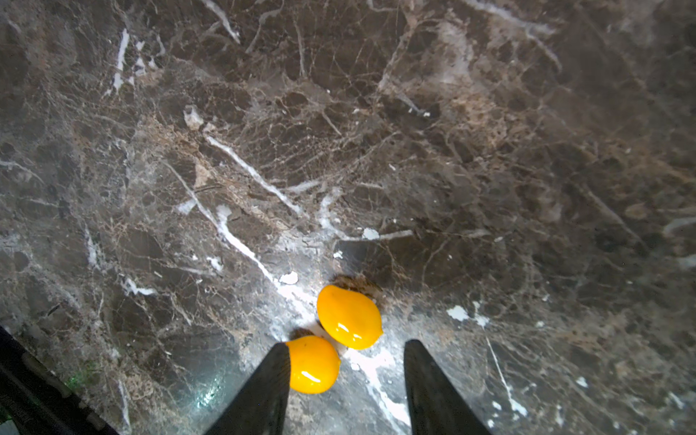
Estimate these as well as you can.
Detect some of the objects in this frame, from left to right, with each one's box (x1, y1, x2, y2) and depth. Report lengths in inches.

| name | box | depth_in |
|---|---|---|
| yellow mango | [286, 336, 340, 394] | 5.3 |
| yellow mango | [317, 285, 383, 350] | 5.1 |

